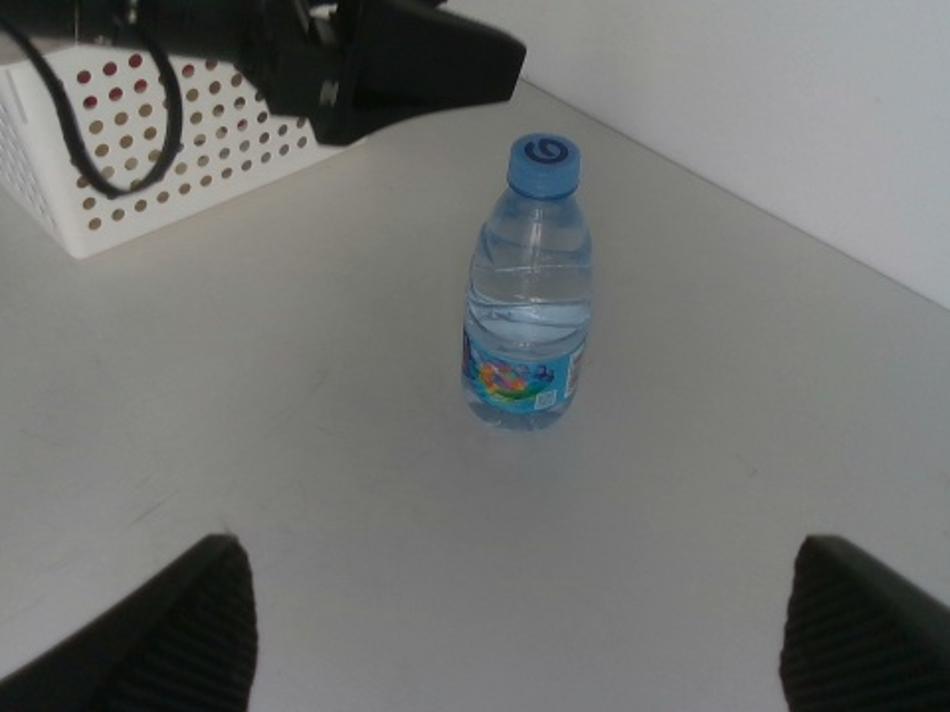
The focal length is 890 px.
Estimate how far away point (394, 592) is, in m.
0.432
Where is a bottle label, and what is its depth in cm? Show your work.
Pixel: (525, 386)
Edges: (464, 369), (576, 380)
Size in pixels = √((576 − 464)² + (380 − 369)²) = 113 px
Actual size ≈ 6.0 cm
Distance = focal length × actual size ÷ size in pixels = 890 × 6.0 ÷ 113 = 47.3 cm
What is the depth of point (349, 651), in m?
0.409
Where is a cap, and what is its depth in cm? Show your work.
Pixel: (543, 177)
Edges: (509, 166), (578, 166)
Size in pixels = 578 − 509 = 69 px
Actual size ≈ 3.1 cm
Distance = focal length × actual size ÷ size in pixels = 890 × 3.1 ÷ 69 = 40.0 cm
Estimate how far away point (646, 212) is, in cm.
65.7
